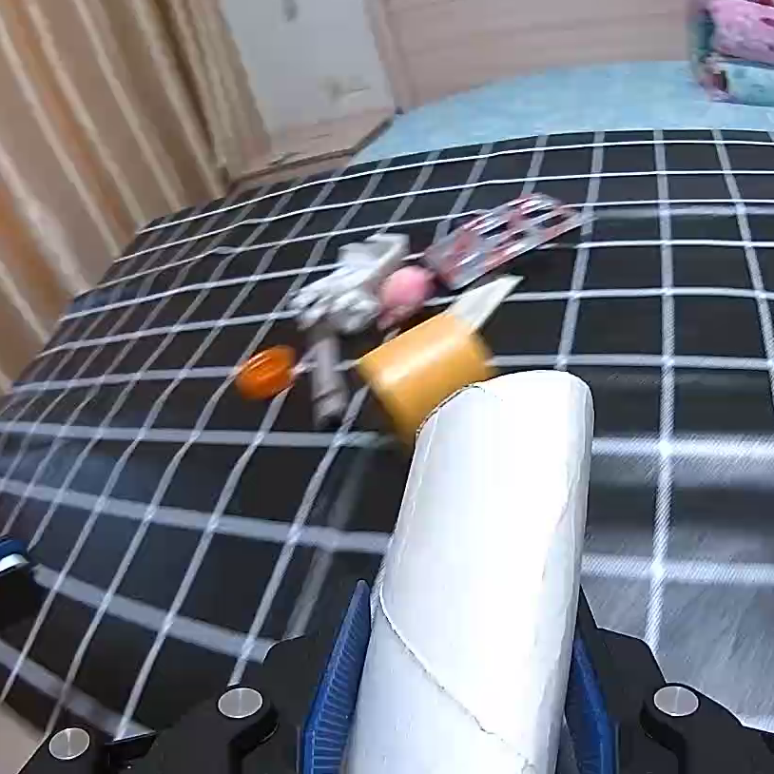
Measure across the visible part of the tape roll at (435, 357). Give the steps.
Physical span: about 4.5 cm
Edges: (381, 404), (482, 341)
Span in pixels = sqrt((482 - 381)^2 + (404 - 341)^2) = 119 px
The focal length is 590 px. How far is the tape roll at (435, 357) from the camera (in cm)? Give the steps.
Distance = focal length * physical span / span in pixels = 590 * 4.5 / 119 = 22.3 cm
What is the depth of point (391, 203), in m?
0.422
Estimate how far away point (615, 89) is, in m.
1.373
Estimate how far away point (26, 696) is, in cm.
20.7
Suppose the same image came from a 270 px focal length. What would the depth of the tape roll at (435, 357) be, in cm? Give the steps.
Distance = focal length * physical span / span in pixels = 270 * 4.5 / 119 = 10.2 cm
